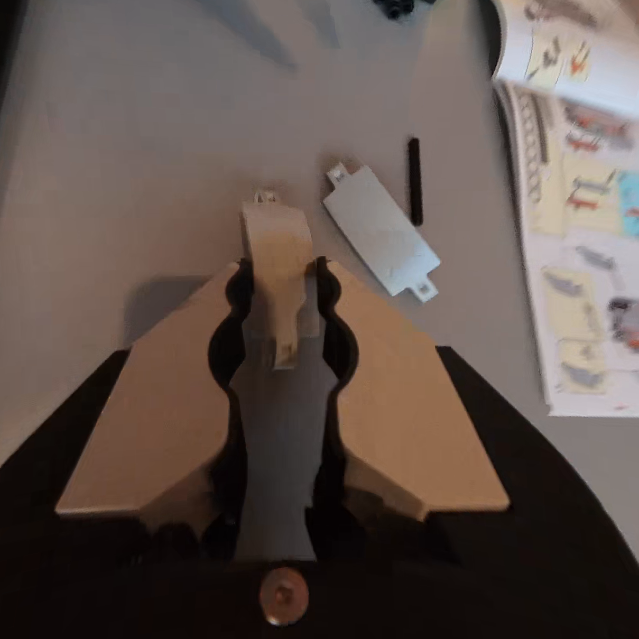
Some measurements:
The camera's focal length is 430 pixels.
A string stretched from the surface at (367, 427) to the surface at (385, 22) would measure 0.237 m.
Looking through the camera, the surface at (507, 203) is about 0.225 m away.
The segment joining the surface at (507, 203) and the surface at (13, 89) has a length of 0.226 m.
Of the pair the surface at (367, 427) and the surface at (409, 173), the one farther out is the surface at (409, 173).
Along the camera's viewing axis, the surface at (385, 22) is 0.228 m out.
The camera sees the surface at (352, 529) at a depth of 0.153 m.
